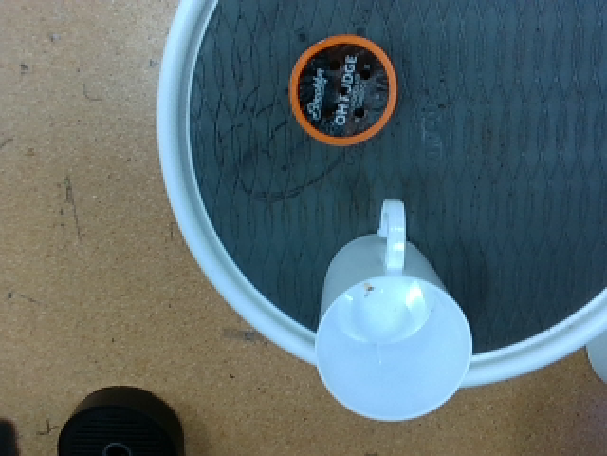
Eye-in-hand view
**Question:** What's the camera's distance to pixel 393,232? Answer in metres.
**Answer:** 0.267m

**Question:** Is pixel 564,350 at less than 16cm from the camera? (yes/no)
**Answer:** No

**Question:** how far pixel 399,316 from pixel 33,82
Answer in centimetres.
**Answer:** 37.1cm

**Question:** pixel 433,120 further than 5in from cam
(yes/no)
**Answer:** Yes

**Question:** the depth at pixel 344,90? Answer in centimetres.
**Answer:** 27.8cm

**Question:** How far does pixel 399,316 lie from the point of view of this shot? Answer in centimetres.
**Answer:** 33.6cm

